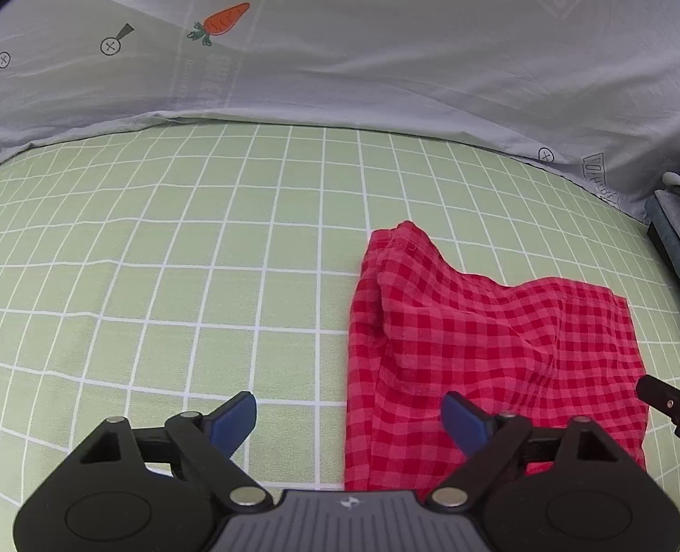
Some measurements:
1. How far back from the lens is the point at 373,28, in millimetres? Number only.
317
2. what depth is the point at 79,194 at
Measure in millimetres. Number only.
273
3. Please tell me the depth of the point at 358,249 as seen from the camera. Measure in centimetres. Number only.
26.6
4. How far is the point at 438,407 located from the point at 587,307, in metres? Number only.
0.169
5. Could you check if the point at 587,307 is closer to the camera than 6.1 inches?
No.
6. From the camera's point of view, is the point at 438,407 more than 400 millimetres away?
No.
